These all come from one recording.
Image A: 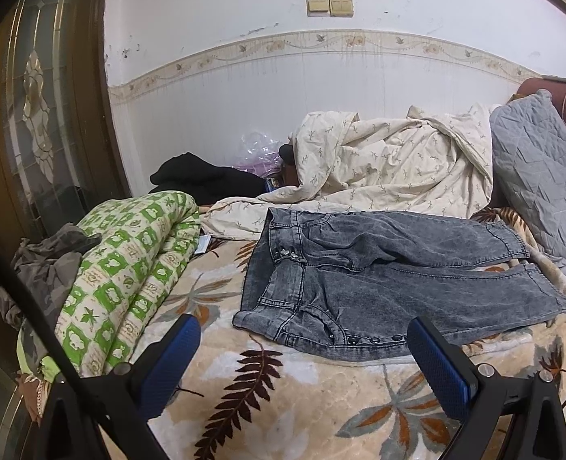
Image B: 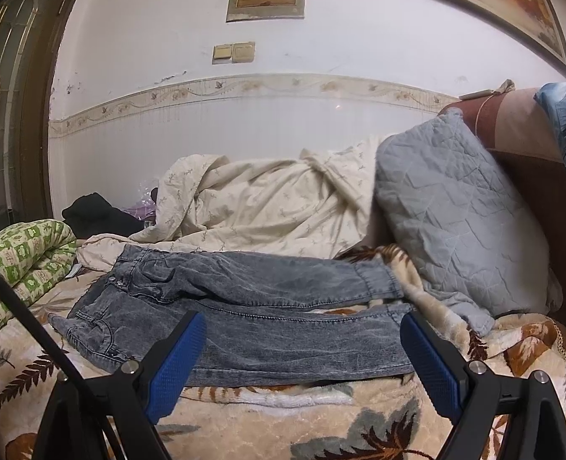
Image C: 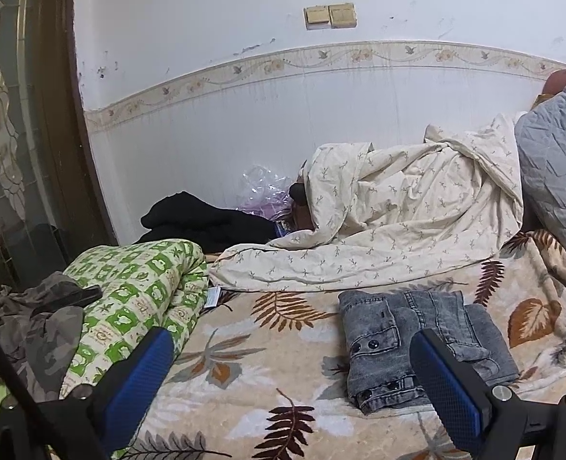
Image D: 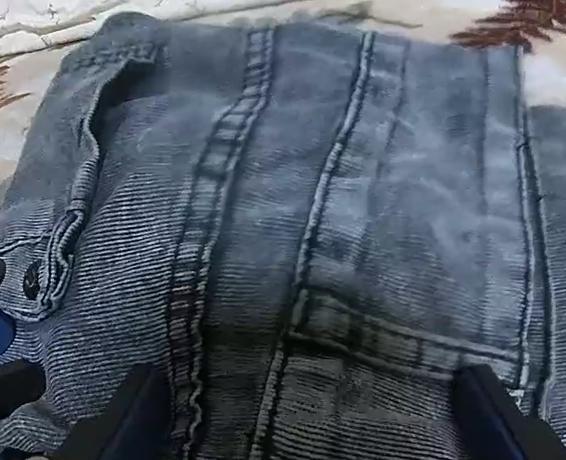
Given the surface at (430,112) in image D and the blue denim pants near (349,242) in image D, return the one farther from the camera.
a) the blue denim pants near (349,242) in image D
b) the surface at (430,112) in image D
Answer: b) the surface at (430,112) in image D
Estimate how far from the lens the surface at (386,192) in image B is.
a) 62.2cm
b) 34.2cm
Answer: a) 62.2cm
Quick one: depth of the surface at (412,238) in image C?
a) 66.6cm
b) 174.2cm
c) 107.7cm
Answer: a) 66.6cm
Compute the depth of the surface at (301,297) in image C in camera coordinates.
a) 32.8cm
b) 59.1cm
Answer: b) 59.1cm
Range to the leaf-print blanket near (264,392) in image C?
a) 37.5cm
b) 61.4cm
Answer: a) 37.5cm
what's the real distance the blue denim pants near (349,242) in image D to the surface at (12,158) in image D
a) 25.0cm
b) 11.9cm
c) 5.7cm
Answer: a) 25.0cm
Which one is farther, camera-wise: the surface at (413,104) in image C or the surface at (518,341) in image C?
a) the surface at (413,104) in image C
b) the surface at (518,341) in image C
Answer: a) the surface at (413,104) in image C
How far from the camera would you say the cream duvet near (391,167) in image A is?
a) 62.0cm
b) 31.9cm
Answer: a) 62.0cm
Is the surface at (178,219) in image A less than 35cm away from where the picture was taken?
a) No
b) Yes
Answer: a) No
